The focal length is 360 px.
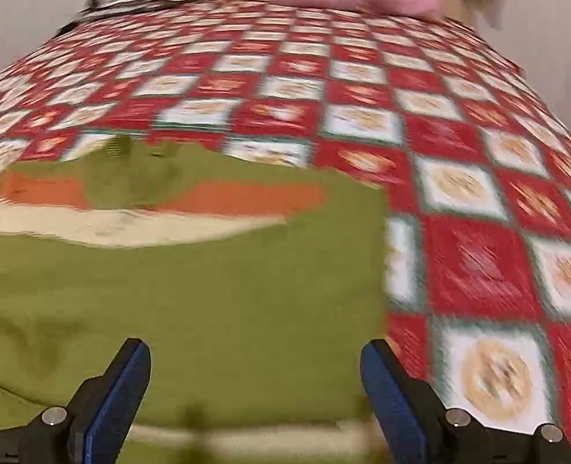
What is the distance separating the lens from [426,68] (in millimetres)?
550

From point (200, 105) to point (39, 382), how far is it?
353mm

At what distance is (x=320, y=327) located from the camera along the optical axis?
0.192 m

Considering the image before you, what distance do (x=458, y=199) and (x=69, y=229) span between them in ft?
1.096

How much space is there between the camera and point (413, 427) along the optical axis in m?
0.071

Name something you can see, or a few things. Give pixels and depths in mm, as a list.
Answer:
- sweater (163, 291): 211 mm

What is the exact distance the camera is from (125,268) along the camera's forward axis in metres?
0.224

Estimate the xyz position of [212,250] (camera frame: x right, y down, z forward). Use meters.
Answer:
(-0.050, 0.012, 0.237)

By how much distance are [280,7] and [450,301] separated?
1042 mm

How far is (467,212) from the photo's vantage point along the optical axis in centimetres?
27.8

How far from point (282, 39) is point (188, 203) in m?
0.528

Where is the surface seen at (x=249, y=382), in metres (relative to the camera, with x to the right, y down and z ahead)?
(-0.017, 0.074, 0.163)

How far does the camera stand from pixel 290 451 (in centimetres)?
14.0

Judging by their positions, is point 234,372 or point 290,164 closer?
point 234,372

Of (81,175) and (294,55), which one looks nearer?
(81,175)

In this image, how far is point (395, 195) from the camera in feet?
0.963

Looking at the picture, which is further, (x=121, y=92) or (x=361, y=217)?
(x=121, y=92)

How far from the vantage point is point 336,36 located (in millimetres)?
684
